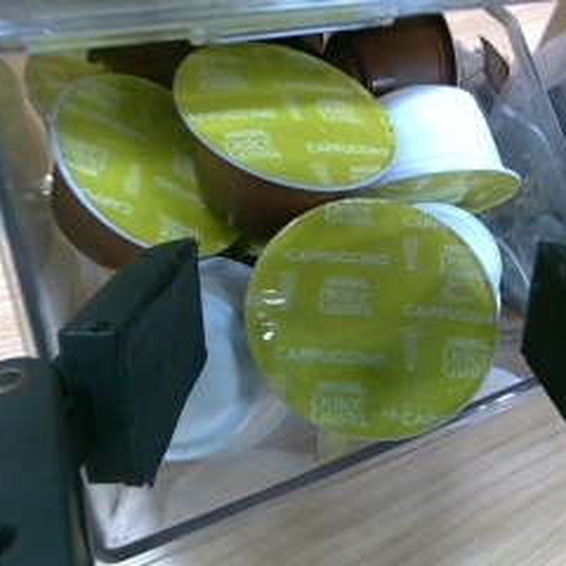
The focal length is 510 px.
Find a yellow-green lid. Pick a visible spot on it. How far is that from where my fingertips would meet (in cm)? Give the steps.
Where the fingertips would meet: pixel (355, 261), depth ≈ 10.8 cm
Yellow-green lid: pixel (371, 312), depth ≈ 10.5 cm
Ahead = object depth - fingertip depth = 10.5 - 10.8 = -0.3 cm
Right of the fingertips ≈ 0.3 cm
Down from the fingertips ≈ 1.1 cm
Straight-line distance = √(ahead² + right² + down²) = √((-0.3)² + 0.3² + 1.1²) = 1.2 cm
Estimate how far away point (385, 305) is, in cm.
10.6
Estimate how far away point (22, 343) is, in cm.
18.6
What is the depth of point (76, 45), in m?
0.091
